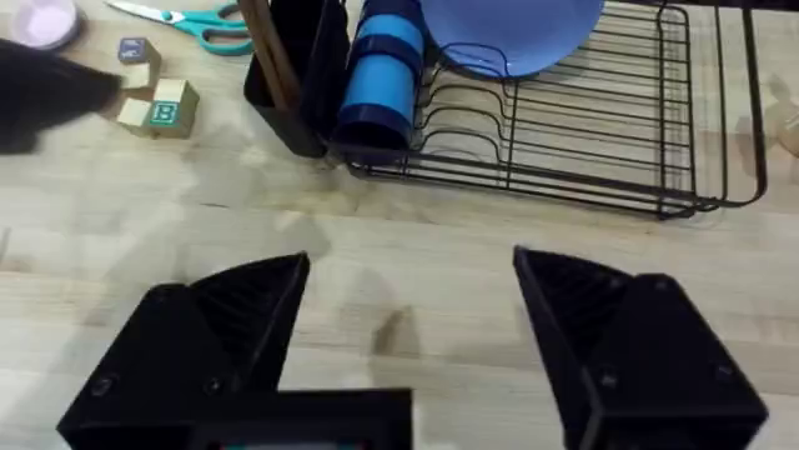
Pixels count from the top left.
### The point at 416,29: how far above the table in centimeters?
Its height is 8.2 centimetres.

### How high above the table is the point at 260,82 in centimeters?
Its height is 11.6 centimetres.

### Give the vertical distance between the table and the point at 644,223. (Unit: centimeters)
Its height is 0.0 centimetres.

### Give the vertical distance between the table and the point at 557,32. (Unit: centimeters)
It's 6.3 centimetres up.

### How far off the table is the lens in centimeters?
The camera is at 45.9 centimetres.

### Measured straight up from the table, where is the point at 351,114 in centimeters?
Its height is 8.8 centimetres.

